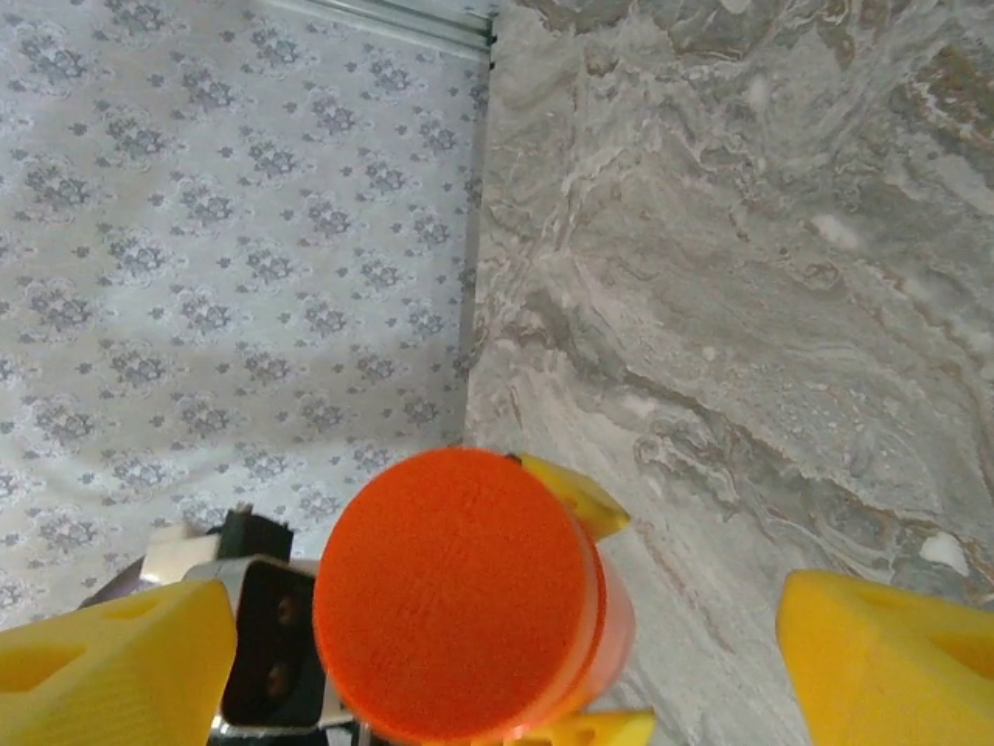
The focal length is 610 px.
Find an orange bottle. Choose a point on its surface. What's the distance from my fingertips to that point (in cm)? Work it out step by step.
Where the fingertips would meet: pixel (505, 603), depth ≈ 9.3 cm
Orange bottle: pixel (474, 620), depth ≈ 10.0 cm
Ahead = object depth - fingertip depth = 10.0 - 9.3 = 0.7 cm
Right of the fingertips ≈ -0.5 cm
Down from the fingertips ≈ 0.5 cm
Straight-line distance = sqrt(ahead^2 + right^2 + down^2) = sqrt(0.7^2 + (-0.5)^2 + 0.5^2) = 1.0 cm
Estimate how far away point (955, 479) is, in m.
0.296
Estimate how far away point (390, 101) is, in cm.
71.9
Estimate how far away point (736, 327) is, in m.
0.407
